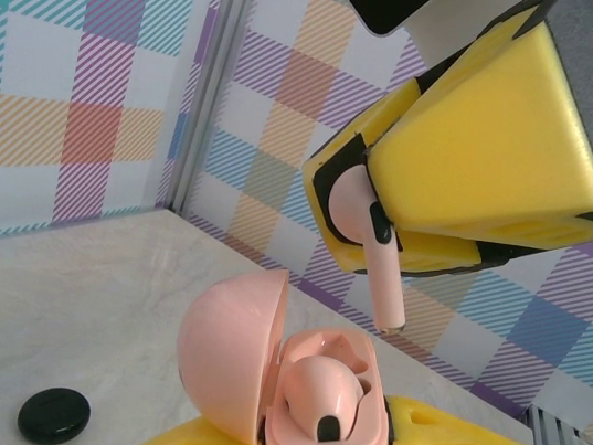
From where the picture was taken, the domed lid near (230, 335) is about 6 cm away.
As for the black round disc near (53, 415) and the pink charging case near (242, 380), the farther away is the black round disc.
The camera is separated from the pinkish earbud near (358, 216) by 8 cm.
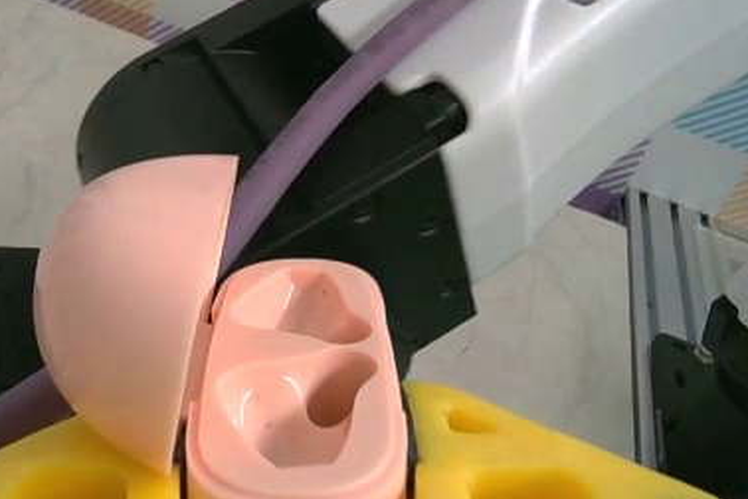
From where the picture was taken, the lid near (129, 262) is about 7 cm away.
The camera is separated from the pink charging case near (278, 377) by 8 cm.
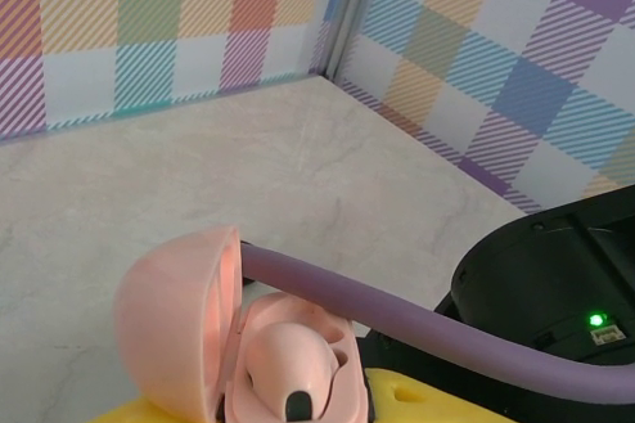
From where the picture was taken, the pink charging case near (188, 340) is about 6 cm away.
The camera is separated from the seated earbud near (293, 365) by 7 cm.
